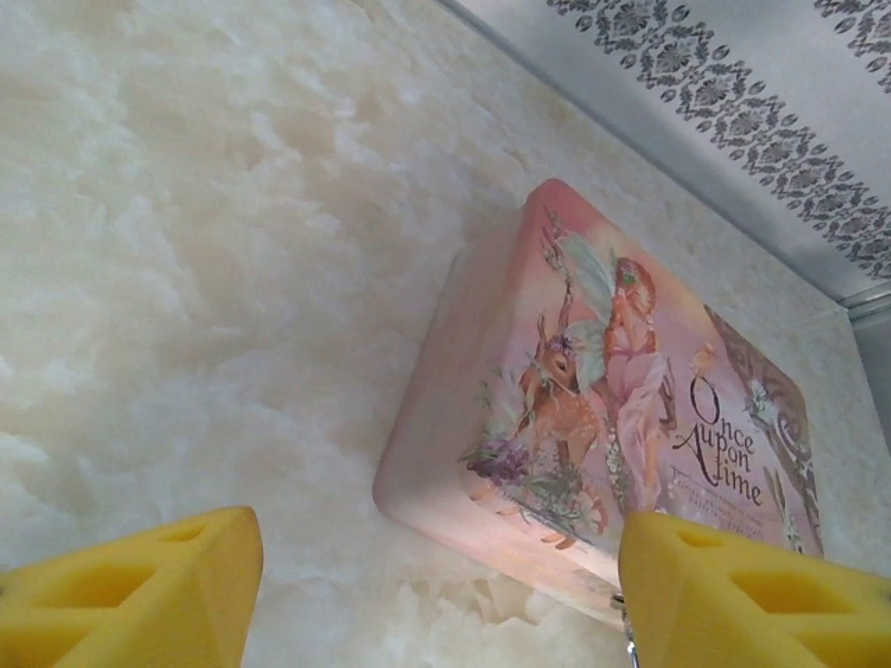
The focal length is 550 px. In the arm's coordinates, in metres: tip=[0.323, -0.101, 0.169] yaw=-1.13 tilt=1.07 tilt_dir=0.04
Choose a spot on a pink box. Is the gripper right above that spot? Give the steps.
Pink box: pixel (599, 390)
Where the gripper would land: (199, 580)
Gap right in the picture ≈ 0.135 m
Gap up in the picture ≈ 0.082 m
Picture right, in the arm's axes = (cos(yaw), sin(yaw)) = (cos(-1.13), sin(-1.13)) = (0.427, -0.904)
Picture up, in the arm's axes = (-sin(yaw), cos(yaw)) = (0.904, 0.427)
Move = gap right × picture right + gap up × picture up = 0.135 × (0.427, -0.904) + 0.082 × (0.904, 0.427) = (0.132, -0.087) m
Target = tip + move = (0.323, -0.101) + (0.132, -0.087) = (0.455, -0.188) m
Distance to move = √(0.132² + (-0.087)²) = 0.158 m
Lined up (within 0.02 m)? 0.158 ≥ 0.02, so no
